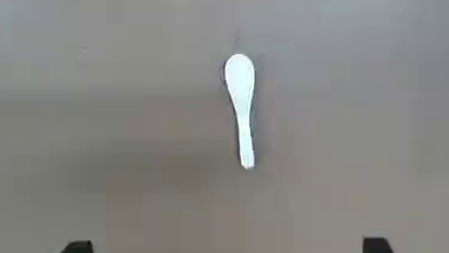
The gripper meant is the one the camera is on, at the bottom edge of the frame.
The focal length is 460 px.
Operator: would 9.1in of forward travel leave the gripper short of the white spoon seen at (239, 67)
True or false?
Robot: True.
